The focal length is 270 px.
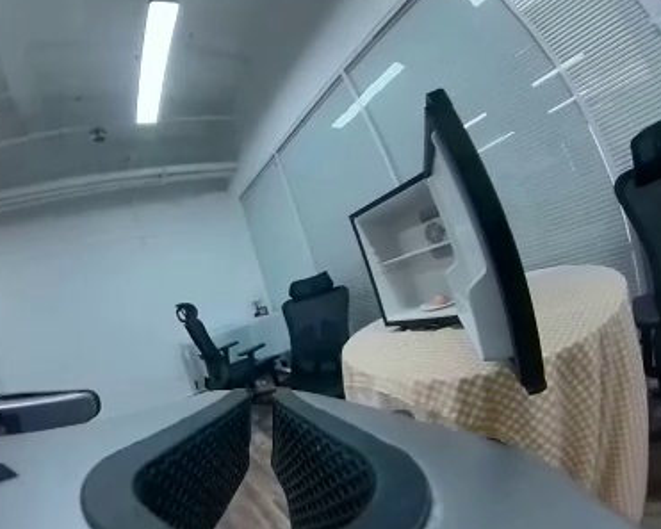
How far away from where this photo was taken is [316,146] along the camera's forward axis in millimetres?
2197

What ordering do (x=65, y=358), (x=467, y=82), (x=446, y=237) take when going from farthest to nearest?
(x=65, y=358) > (x=467, y=82) > (x=446, y=237)

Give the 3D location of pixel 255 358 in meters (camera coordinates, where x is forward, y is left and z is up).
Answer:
(2.255, 0.639, -0.851)

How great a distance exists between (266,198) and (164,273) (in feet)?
4.97

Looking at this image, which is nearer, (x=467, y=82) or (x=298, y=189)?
(x=467, y=82)

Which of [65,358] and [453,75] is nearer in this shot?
[453,75]

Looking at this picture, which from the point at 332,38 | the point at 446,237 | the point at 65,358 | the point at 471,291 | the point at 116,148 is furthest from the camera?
the point at 116,148

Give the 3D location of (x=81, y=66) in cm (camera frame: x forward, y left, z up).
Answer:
(158.0, 238.0, 208.0)

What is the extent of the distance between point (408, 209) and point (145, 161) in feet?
10.60

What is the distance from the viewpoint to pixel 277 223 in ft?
9.49

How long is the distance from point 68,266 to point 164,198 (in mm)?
1464

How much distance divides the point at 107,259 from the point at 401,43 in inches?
135.95

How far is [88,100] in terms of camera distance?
77.44 inches

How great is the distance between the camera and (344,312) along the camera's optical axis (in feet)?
6.18

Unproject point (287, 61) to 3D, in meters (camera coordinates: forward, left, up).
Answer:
(2.127, 0.304, 1.882)

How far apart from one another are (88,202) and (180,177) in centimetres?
123.6

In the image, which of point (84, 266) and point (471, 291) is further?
point (84, 266)

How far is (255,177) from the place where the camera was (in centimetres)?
298.0

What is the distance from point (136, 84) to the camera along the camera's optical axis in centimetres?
215.1

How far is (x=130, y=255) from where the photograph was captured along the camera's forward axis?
257.9cm

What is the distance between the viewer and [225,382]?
75.01 inches

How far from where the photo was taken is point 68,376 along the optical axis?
1923 millimetres

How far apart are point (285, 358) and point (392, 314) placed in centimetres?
131.1
